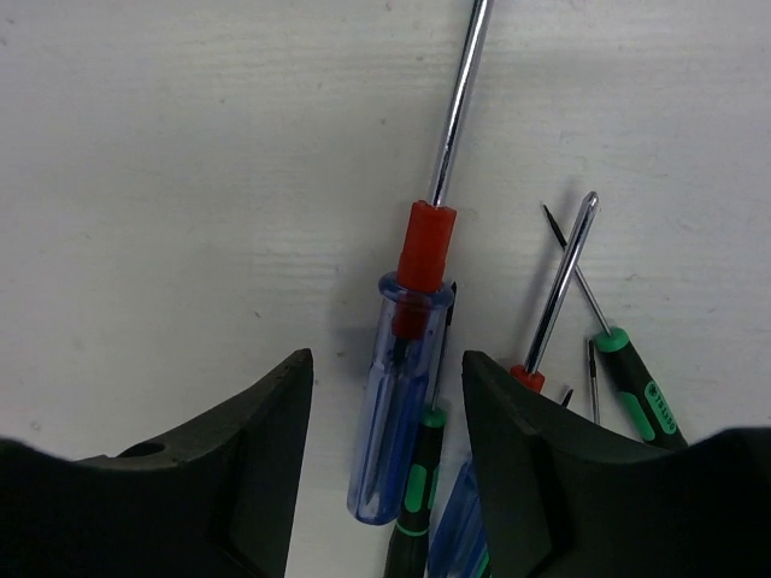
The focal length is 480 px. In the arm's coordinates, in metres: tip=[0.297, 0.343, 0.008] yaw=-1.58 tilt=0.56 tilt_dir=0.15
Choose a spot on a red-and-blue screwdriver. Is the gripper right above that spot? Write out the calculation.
Red-and-blue screwdriver: pixel (401, 422)
Going straight down, the gripper lands at: (385, 363)
Gap right in the picture ~ 0.004 m
Gap up in the picture ~ -0.023 m
Picture right, in the arm's axes = (cos(yaw), sin(yaw)) = (cos(-1.58), sin(-1.58)) = (-0.009, -1.000)
Picture up, in the arm's axes = (-sin(yaw), cos(yaw)) = (1.000, -0.009)
Move = gap right * picture right + gap up * picture up = 0.004 * (-0.009, -1.000) + (-0.023) * (1.000, -0.009) = (-0.023, -0.004) m
Target = tip + move = (0.297, 0.343) + (-0.023, -0.004) = (0.274, 0.339) m
Length of the move = sqrt((-0.023)**2 + (-0.004)**2) = 0.023 m
Lined up (within 0.02 m)? 0.023 >= 0.02, so no
